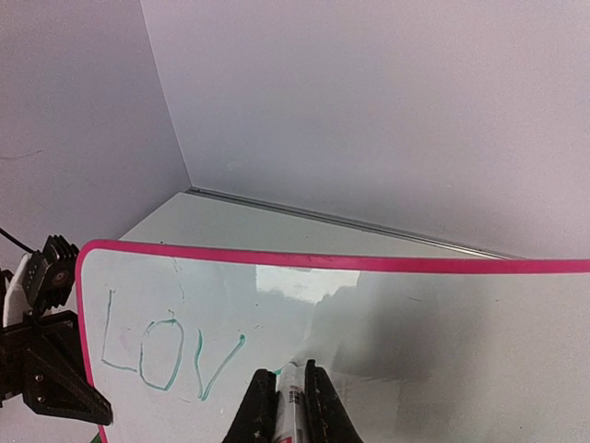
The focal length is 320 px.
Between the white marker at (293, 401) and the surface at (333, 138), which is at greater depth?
the surface at (333, 138)

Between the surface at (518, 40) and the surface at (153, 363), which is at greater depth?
the surface at (518, 40)

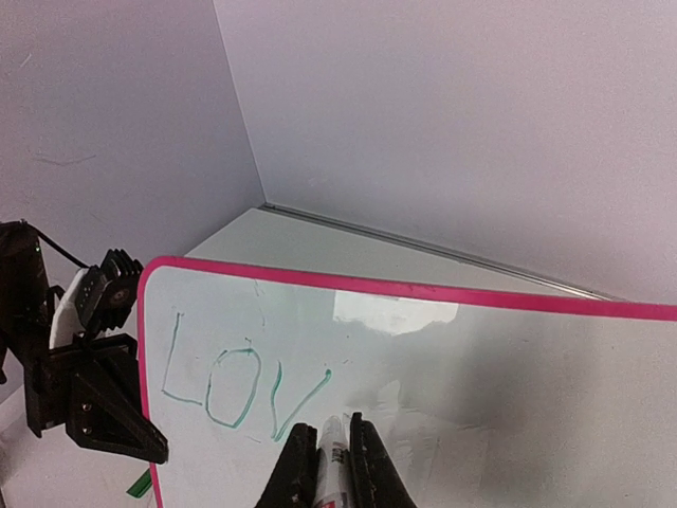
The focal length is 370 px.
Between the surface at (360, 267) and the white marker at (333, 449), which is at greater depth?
the surface at (360, 267)

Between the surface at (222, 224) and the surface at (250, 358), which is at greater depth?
the surface at (222, 224)

